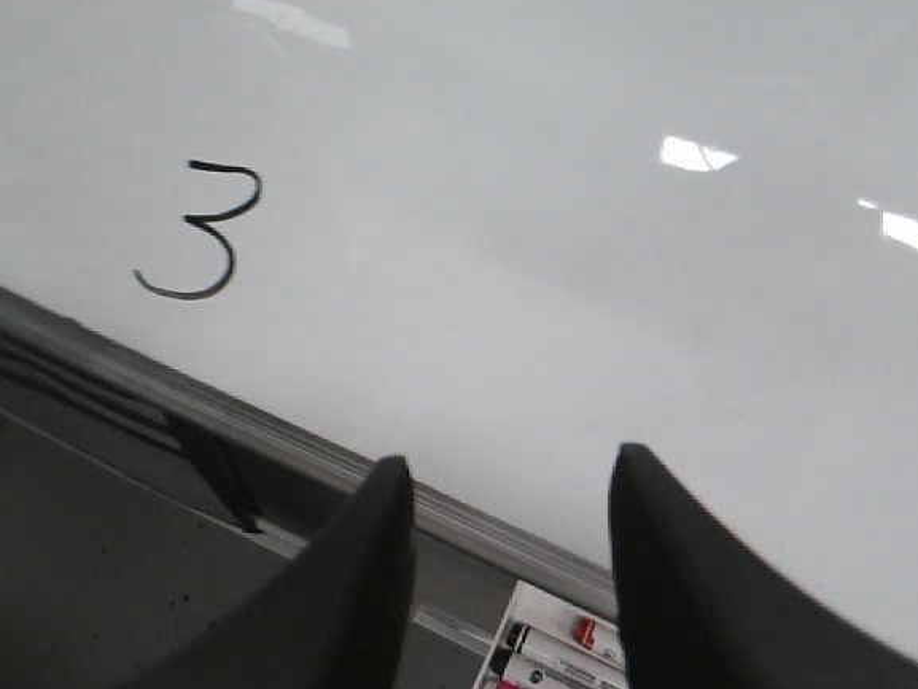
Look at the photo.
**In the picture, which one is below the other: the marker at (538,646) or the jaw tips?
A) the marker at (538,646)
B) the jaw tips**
A) the marker at (538,646)

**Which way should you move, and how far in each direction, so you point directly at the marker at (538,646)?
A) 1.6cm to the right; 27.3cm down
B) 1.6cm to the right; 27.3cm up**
A) 1.6cm to the right; 27.3cm down

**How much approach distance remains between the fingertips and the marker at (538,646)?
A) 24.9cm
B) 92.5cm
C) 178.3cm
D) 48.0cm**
A) 24.9cm

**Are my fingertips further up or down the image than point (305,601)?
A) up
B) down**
A) up

